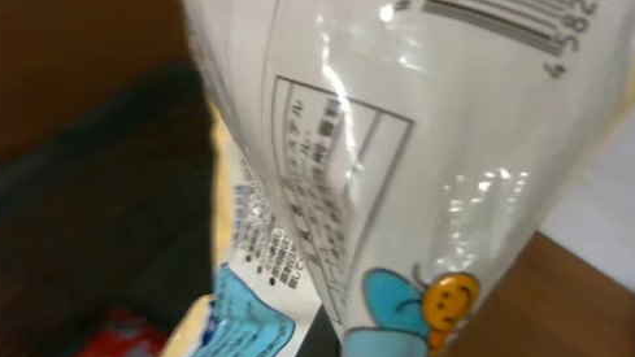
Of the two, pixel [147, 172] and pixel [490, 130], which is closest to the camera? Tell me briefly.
Pixel [490, 130].
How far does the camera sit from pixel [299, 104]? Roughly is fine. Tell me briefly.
Approximately 7 cm.
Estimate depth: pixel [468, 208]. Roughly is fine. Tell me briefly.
Maybe 7 cm.
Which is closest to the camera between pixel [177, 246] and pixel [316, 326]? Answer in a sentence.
It looks like pixel [316, 326] is nearer.
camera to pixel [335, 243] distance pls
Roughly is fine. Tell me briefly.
Depth: 7 cm.
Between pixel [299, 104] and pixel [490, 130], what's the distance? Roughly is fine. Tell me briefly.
About 3 cm apart.
